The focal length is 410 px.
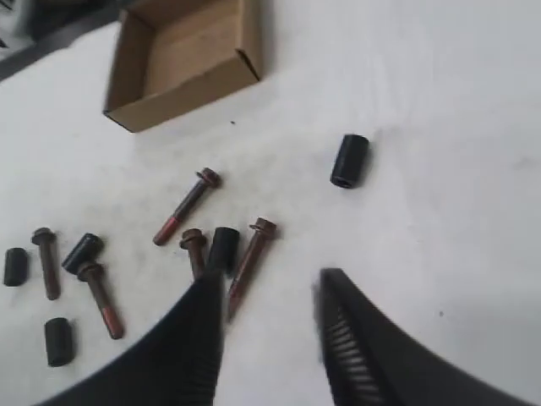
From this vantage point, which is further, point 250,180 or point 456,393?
point 250,180

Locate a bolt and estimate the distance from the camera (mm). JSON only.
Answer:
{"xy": [247, 258], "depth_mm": 279}

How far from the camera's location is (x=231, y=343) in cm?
26.8

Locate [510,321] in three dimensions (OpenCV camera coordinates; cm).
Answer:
(11.6, 6.7, 20.3)

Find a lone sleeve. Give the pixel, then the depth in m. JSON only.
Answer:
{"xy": [348, 160], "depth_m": 0.270}

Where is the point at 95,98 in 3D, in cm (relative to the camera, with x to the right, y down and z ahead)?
(-20.4, -9.9, 48.4)

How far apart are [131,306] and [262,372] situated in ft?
0.41

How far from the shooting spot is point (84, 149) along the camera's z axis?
0.45 metres

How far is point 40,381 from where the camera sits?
33.1 cm

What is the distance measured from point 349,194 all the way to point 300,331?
9.2cm

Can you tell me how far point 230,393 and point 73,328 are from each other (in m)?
0.16

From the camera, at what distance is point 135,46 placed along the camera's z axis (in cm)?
44.6

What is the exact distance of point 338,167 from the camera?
0.890 ft

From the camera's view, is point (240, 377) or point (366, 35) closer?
point (240, 377)

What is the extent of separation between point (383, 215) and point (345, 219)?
2.4 cm

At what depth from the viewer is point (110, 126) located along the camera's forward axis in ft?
1.45

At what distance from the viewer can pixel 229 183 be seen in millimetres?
329

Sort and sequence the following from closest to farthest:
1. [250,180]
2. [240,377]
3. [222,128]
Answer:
[240,377] → [250,180] → [222,128]

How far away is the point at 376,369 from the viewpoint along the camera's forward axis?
0.07 m
